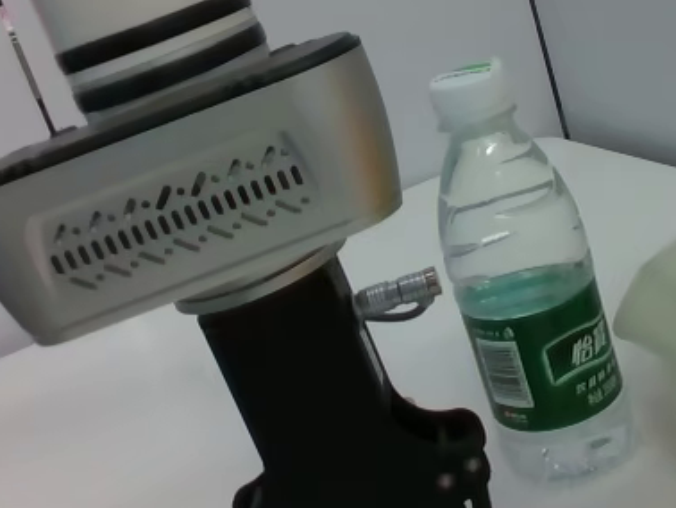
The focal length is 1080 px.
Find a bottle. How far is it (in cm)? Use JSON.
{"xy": [515, 249], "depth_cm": 43.1}
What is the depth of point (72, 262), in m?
0.251
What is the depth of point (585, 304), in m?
0.442
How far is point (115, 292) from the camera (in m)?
0.252
